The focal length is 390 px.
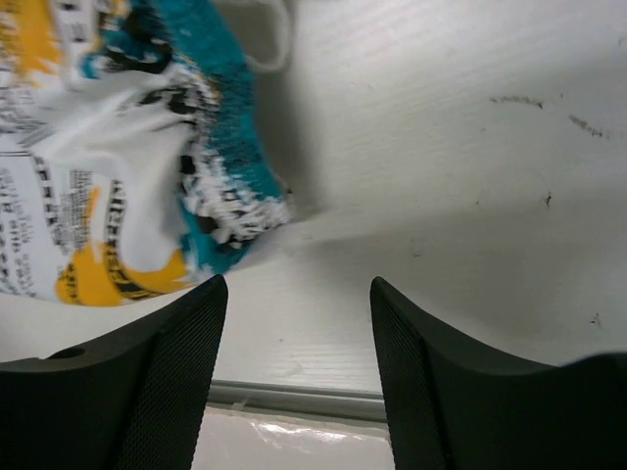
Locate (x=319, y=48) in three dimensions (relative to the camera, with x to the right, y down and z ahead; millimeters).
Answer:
(2, -68, 135)

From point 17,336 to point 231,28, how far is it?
17.69 inches

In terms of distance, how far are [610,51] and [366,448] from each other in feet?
0.813

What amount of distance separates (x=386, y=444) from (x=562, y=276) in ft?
0.528

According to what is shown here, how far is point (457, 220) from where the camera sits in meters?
0.149

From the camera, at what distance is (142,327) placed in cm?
9.3

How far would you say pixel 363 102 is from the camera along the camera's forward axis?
5.47 inches

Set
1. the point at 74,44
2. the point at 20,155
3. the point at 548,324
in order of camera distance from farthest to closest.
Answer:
the point at 20,155
the point at 548,324
the point at 74,44

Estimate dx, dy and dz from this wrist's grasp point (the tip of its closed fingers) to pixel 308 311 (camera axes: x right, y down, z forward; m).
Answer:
(0.003, 0.022, 0.060)

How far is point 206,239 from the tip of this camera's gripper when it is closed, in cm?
4.1

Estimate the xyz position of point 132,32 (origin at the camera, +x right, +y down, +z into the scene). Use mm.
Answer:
(-59, -67, 123)

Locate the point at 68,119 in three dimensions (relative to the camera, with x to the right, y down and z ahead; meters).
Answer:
(-0.099, -0.049, 0.153)

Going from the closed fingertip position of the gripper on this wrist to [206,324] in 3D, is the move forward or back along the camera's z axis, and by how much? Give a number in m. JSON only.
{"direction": "back", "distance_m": 0.031}

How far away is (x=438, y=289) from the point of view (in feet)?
0.552

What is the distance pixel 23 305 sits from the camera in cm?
36.3

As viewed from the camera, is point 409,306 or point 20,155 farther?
point 20,155

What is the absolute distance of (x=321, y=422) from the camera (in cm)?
26.0

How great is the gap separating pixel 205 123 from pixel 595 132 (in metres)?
0.125

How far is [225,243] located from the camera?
0.159 metres

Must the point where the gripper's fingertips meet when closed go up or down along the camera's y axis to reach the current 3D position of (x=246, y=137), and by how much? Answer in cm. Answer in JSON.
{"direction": "up", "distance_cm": 5.3}

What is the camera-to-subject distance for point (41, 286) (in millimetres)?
245

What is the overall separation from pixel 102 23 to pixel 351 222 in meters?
0.115

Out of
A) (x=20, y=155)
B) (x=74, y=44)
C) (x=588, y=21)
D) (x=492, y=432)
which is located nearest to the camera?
(x=492, y=432)

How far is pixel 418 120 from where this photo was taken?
135mm

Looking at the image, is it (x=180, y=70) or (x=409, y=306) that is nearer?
(x=409, y=306)

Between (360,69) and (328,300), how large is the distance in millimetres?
112
